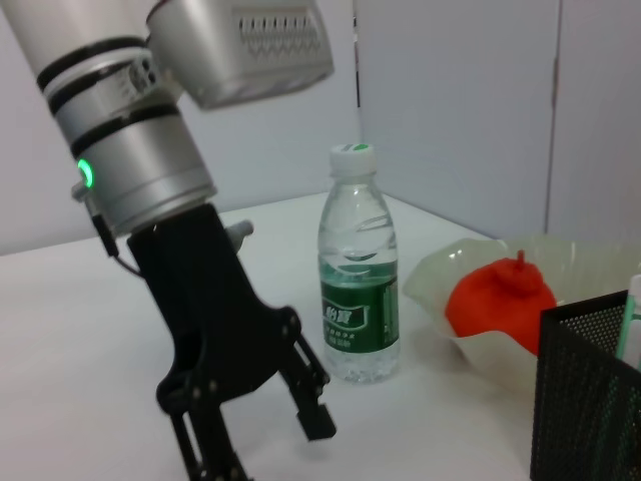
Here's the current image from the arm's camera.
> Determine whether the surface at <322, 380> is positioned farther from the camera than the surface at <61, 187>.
No
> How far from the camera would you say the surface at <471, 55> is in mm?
710 millimetres
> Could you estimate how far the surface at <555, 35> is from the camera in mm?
594 millimetres
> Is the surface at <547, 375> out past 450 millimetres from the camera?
No
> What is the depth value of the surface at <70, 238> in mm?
856 millimetres
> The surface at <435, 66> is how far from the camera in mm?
777 millimetres
